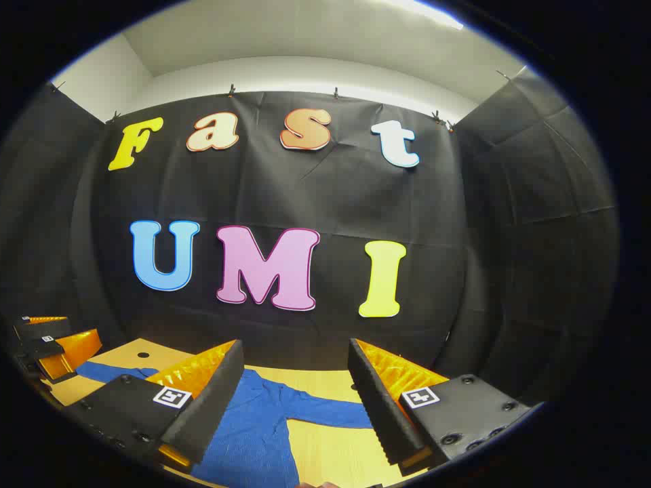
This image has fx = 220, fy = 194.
What's the straight distance from the surface at column 166, row 333 over to the surface at column 119, row 325? -> About 30 centimetres, straight-line.
How far is the surface at column 188, row 343 from where the picture was taken? -> I'd say 66 centimetres.
Find the real distance, not the image one, between the surface at column 337, row 237 and the surface at column 124, row 179. -> Estimated: 101 centimetres.
How far off is the surface at column 367, row 128 from whoever took this picture? -> 82 centimetres, roughly.
Figure out whether the surface at column 119, row 325 or the surface at column 188, row 108 is nearer the camera. -> The surface at column 119, row 325 is closest.
How far is the surface at column 188, row 343 from the surface at column 188, row 108? -> Straight line: 124 centimetres.
